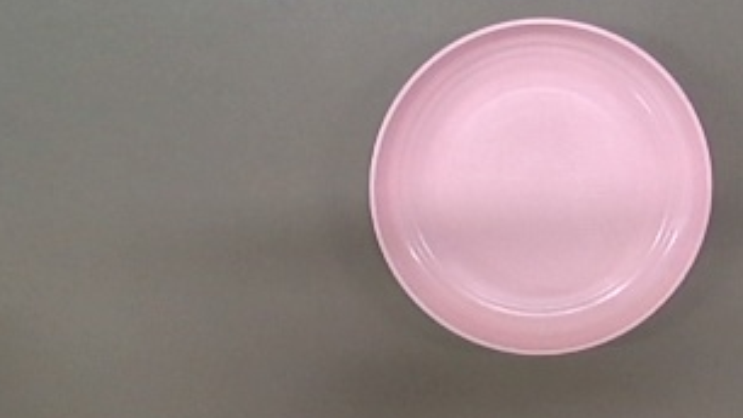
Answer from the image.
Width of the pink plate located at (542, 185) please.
7.9 inches
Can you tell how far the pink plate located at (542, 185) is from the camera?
22.3 inches
